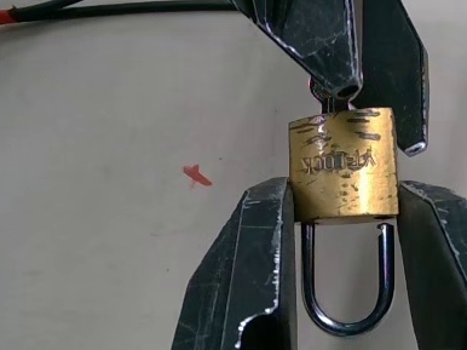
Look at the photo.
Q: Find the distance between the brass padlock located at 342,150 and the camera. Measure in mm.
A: 103 mm.
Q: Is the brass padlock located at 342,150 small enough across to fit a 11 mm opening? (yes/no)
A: No.
